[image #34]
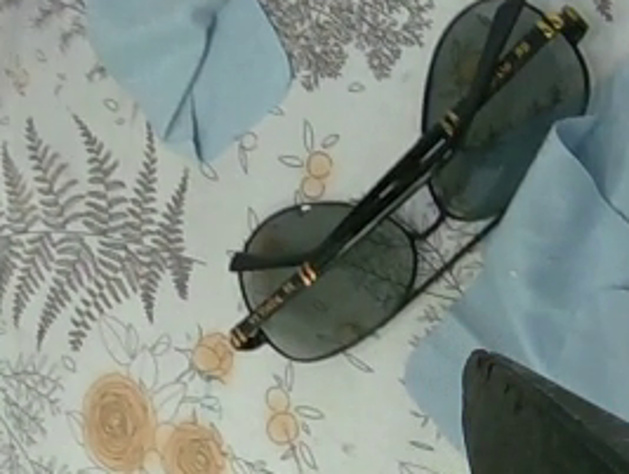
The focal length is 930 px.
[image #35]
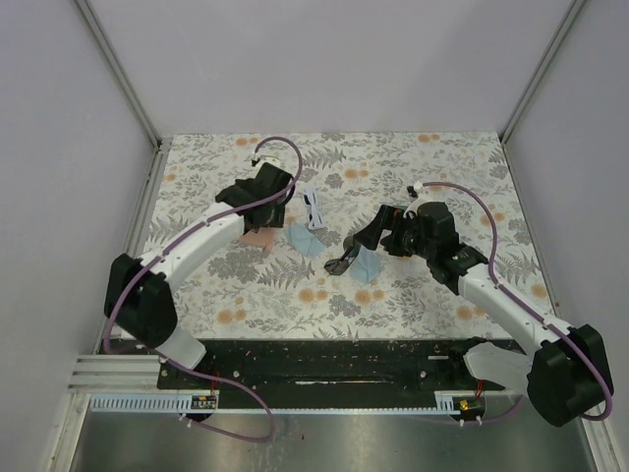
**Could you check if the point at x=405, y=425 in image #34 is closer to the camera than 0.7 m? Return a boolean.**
True

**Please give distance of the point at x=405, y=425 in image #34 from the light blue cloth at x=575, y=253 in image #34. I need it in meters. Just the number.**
0.077

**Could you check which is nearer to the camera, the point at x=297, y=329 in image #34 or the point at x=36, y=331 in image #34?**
point at x=297, y=329 in image #34

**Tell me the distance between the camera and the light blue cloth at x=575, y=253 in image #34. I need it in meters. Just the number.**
0.263

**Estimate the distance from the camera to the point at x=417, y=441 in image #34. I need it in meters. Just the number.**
0.294

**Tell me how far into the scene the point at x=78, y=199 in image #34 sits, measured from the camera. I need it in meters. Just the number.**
0.381

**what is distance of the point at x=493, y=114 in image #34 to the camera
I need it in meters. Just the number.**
0.285

